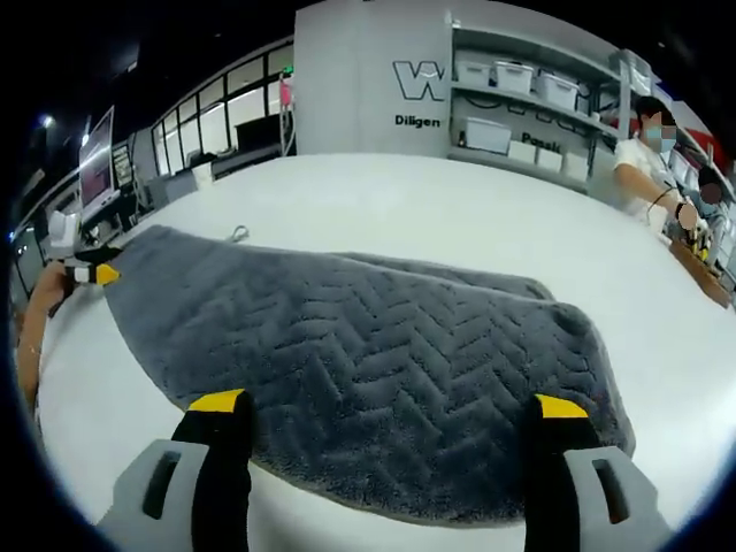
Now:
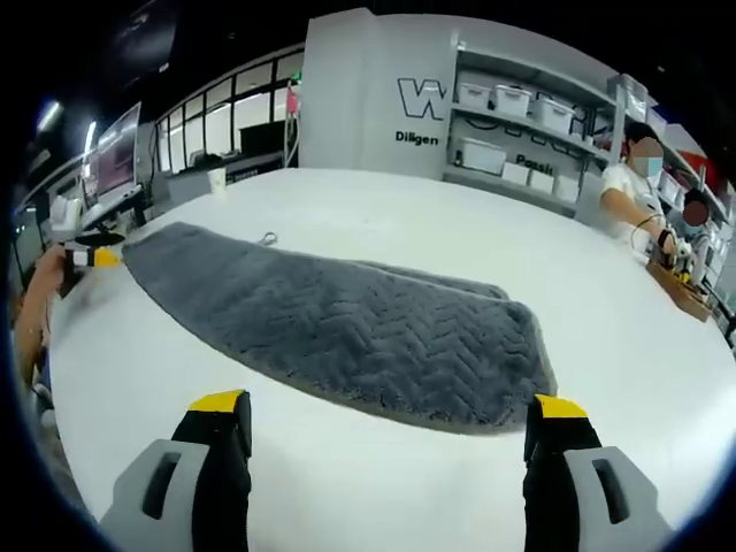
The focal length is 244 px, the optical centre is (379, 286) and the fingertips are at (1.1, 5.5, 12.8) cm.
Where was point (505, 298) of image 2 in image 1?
[549, 298]
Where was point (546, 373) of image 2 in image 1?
[620, 422]
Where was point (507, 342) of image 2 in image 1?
[563, 369]
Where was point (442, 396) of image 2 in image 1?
[470, 483]
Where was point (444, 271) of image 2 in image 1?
[462, 262]
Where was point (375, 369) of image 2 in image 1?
[357, 440]
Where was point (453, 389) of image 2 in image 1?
[489, 467]
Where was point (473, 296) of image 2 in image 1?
[507, 297]
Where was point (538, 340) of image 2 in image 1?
[604, 365]
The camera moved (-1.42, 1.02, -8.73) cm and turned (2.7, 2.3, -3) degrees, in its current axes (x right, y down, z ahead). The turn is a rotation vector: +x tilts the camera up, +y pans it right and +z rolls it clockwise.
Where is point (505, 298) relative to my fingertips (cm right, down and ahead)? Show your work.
Match in image 1: (549, 298)
Lens distortion: too large to triangulate
Estimated depth ≈ 26.2 cm
Right of the camera ≈ 14.9 cm
Down from the camera ≈ 1.5 cm
Offset = (right, down, depth) - fingertips = (14.9, 1.5, 26.2) - (1.1, 5.5, 12.8) = (13.8, -4.0, 13.4) cm
Between the fingers? no
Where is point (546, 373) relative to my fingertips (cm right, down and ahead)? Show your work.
Match in image 1: (620, 422)
Lens distortion: too large to triangulate
Estimated depth ≈ 15.8 cm
Right of the camera ≈ 13.8 cm
Down from the camera ≈ 7.2 cm
Offset = (right, down, depth) - fingertips = (13.8, 7.2, 15.8) - (1.1, 5.5, 12.8) = (12.7, 1.7, 3.0) cm
Between the fingers? no
